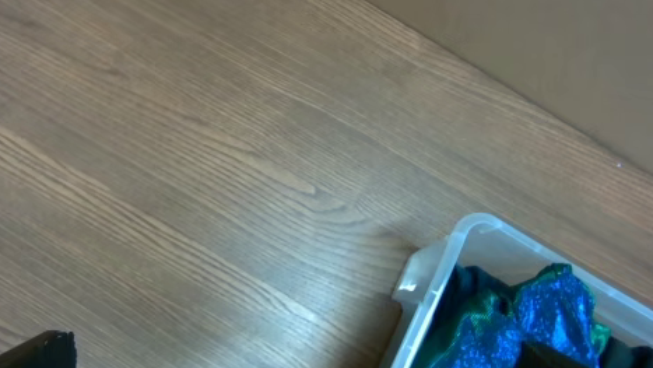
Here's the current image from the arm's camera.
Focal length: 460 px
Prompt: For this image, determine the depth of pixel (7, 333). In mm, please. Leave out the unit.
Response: 418

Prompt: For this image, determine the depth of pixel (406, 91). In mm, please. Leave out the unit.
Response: 587

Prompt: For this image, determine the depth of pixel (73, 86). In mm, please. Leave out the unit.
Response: 491

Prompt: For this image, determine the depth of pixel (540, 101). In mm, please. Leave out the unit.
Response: 619

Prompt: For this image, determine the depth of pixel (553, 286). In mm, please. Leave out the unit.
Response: 403

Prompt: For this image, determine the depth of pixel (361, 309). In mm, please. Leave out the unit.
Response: 507

